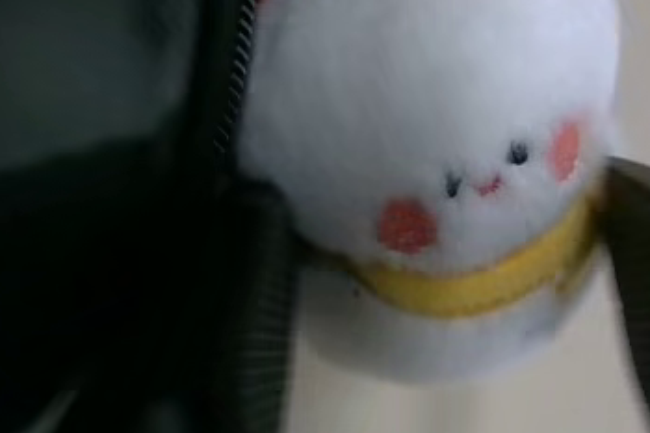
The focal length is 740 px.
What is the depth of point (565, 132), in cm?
8.5
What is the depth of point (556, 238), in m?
0.088
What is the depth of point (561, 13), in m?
0.085
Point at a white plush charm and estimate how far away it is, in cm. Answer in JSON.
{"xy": [433, 168], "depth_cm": 8.2}
